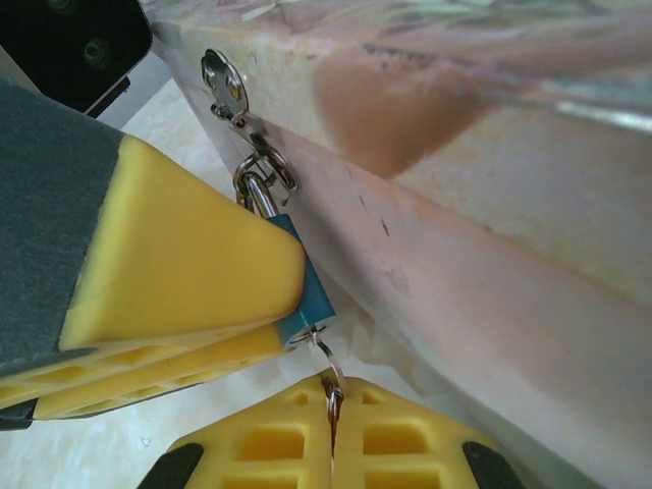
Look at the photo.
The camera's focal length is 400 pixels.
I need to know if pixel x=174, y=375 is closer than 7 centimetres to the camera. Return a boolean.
false
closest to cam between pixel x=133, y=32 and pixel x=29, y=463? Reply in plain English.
Pixel x=133, y=32 is closer to the camera.
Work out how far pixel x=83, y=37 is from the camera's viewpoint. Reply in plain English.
Pixel x=83, y=37 sits about 11.6 centimetres away.
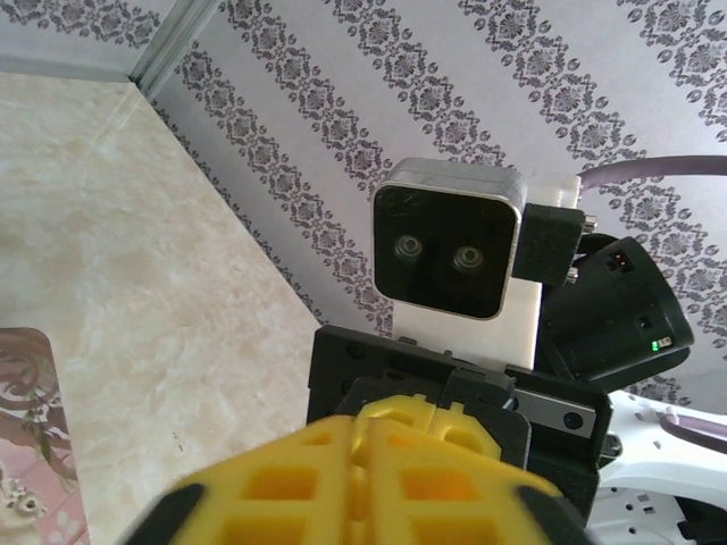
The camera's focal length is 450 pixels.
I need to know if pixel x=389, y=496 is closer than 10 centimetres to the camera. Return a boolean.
true
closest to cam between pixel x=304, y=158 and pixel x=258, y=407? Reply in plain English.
Pixel x=258, y=407 is closer to the camera.
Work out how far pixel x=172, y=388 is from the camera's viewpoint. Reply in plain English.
Pixel x=172, y=388 sits about 47.2 centimetres away.
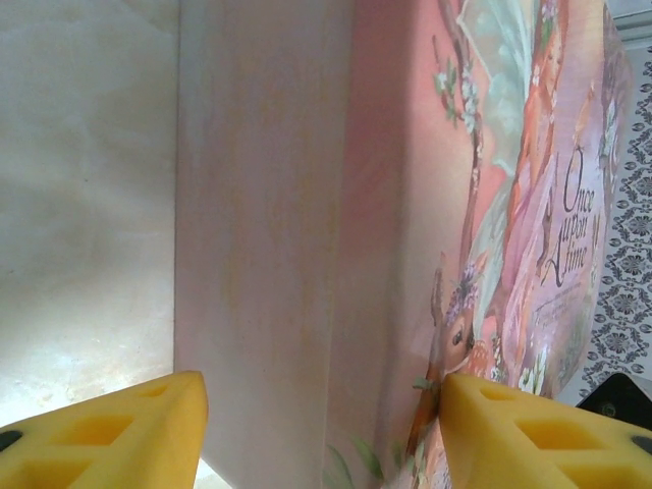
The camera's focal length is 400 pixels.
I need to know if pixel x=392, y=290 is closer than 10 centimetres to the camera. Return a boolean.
true
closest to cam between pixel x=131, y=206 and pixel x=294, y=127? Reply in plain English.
Pixel x=294, y=127 is closer to the camera.
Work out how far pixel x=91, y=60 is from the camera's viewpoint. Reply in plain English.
Pixel x=91, y=60 sits about 10.5 centimetres away.
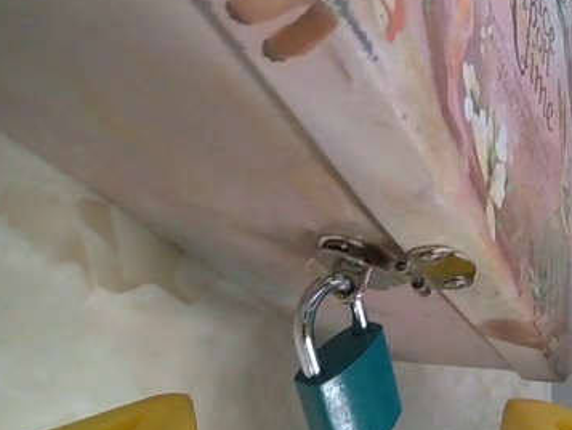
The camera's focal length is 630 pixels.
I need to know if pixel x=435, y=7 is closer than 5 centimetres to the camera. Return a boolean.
false
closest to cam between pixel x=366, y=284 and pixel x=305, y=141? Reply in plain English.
Pixel x=305, y=141 is closer to the camera.
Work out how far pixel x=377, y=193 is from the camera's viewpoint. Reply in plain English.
Pixel x=377, y=193 sits about 10.8 centimetres away.
